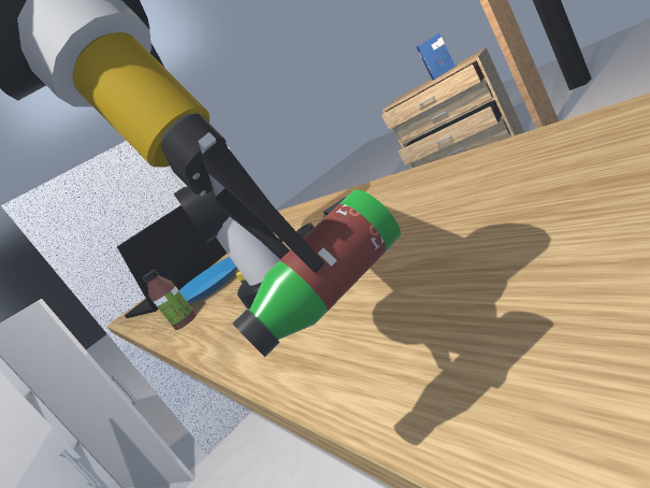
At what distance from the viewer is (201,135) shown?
0.274 meters

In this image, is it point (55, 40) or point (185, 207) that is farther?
point (185, 207)

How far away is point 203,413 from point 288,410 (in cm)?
141.8

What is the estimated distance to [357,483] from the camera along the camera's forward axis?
1186 mm

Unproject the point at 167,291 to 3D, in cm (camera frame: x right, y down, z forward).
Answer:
(-32.9, 10.0, 93.3)

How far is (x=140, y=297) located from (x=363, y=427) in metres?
1.441

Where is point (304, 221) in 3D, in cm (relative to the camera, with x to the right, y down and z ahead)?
(-5.6, -6.0, 121.8)

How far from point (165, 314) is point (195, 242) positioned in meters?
0.438

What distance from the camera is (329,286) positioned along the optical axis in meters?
0.278

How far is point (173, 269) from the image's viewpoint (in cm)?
129.7

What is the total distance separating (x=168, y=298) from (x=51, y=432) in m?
0.609

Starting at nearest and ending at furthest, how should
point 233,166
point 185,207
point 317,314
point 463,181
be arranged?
point 233,166
point 317,314
point 185,207
point 463,181

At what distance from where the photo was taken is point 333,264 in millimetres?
278

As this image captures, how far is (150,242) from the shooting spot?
4.035 ft

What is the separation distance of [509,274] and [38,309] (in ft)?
4.849

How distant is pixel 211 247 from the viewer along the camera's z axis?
1403 mm

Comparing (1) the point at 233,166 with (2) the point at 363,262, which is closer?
(1) the point at 233,166

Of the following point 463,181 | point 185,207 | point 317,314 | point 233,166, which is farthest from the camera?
point 463,181

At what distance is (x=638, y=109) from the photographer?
2.077ft

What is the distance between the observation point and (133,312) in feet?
4.518

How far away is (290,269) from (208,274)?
1.002 metres

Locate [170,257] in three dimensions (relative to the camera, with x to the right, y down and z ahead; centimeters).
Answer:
(-44.3, 3.9, 128.5)

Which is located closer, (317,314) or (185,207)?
(317,314)
